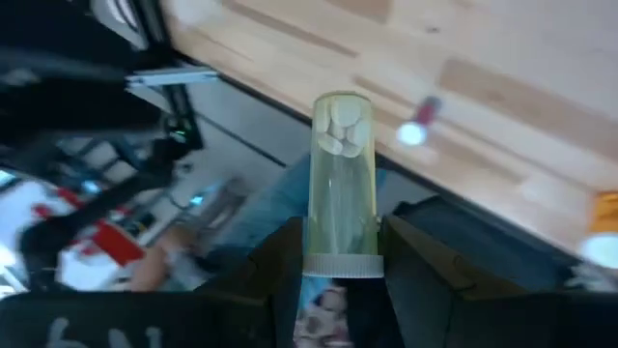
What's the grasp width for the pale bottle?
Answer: 0.9 inches
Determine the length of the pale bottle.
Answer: 2.5 inches
